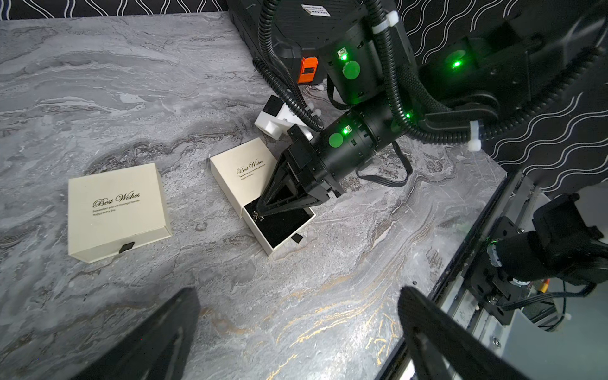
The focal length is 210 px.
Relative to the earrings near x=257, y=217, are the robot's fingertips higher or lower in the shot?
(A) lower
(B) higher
(A) lower
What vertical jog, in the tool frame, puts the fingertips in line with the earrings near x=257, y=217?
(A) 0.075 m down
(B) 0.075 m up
(A) 0.075 m down
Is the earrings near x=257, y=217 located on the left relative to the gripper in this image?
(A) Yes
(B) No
(A) Yes
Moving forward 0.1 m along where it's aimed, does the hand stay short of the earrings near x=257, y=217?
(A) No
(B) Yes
(B) Yes
